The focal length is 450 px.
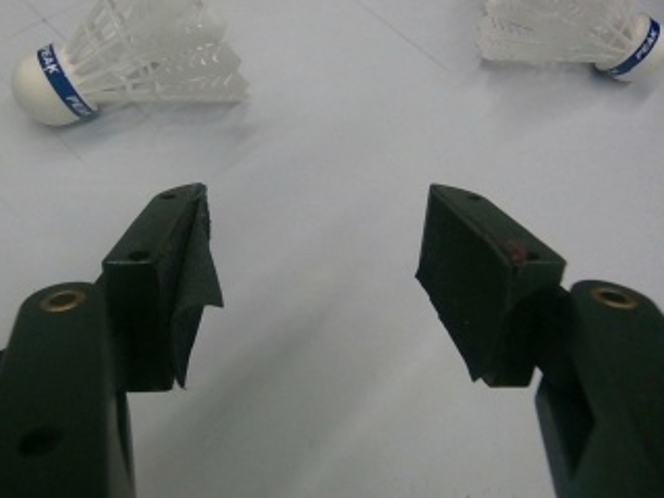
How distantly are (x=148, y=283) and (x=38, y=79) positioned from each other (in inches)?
4.64

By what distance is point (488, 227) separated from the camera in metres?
0.090

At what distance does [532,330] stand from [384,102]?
141 mm

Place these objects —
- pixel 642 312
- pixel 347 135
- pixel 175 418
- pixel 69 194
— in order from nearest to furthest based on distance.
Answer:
1. pixel 642 312
2. pixel 175 418
3. pixel 69 194
4. pixel 347 135

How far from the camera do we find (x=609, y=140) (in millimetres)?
217

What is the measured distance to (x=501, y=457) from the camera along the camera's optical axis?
0.497 feet

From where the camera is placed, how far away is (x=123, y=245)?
0.078 m

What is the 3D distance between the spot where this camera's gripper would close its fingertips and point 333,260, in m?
0.060

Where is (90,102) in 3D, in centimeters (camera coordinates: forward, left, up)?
(15.6, 8.8, 5.3)

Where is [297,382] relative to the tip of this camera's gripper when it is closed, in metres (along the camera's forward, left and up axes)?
(0.039, 0.007, -0.048)

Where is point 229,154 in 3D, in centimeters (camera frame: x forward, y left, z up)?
(17.6, 4.1, 3.7)

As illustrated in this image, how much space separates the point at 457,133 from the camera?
0.660ft

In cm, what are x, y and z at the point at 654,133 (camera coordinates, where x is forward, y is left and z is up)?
(22.4, -15.1, 5.4)

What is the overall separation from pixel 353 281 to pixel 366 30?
127 millimetres

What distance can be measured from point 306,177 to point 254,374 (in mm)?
78

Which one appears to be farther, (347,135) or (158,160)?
(347,135)

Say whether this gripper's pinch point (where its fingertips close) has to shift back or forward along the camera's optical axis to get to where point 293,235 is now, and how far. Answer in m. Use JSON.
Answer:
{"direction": "forward", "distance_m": 0.060}

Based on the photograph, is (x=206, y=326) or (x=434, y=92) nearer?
(x=206, y=326)

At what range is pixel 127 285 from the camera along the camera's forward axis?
2.92 inches

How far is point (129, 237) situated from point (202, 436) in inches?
3.17

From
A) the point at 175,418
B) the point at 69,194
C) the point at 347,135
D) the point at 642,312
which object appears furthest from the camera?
the point at 347,135

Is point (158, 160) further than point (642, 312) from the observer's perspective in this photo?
Yes

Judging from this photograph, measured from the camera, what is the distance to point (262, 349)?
0.489 feet

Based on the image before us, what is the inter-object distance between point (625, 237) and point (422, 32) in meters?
0.130

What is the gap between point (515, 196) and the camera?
0.194 meters

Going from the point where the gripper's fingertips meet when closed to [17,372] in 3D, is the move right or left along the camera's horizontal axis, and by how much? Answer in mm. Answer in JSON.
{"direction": "left", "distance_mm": 38}

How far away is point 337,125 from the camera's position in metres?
0.191
